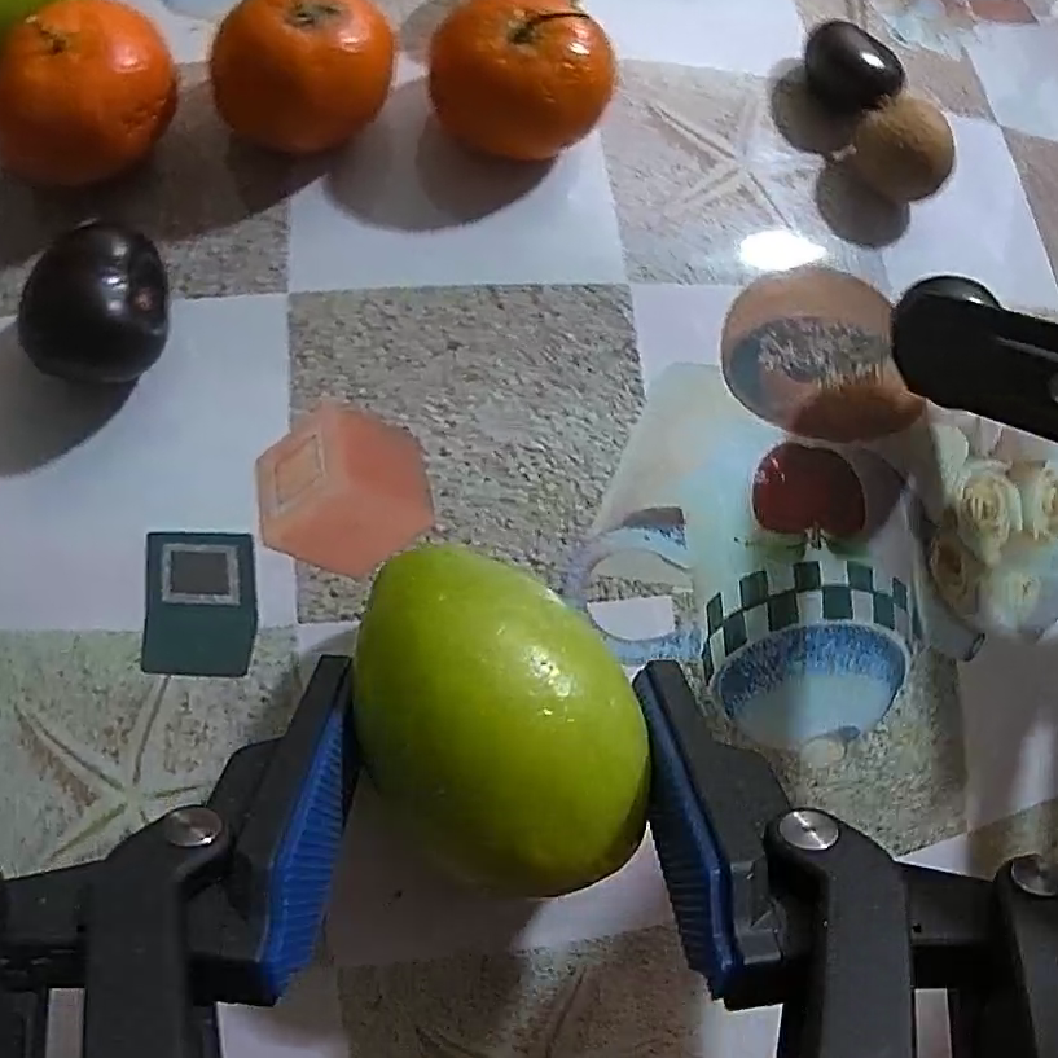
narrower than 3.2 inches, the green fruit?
yes
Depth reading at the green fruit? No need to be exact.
4 inches
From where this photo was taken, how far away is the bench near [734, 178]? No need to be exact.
7 inches
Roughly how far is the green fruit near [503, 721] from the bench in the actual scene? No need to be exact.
5 inches
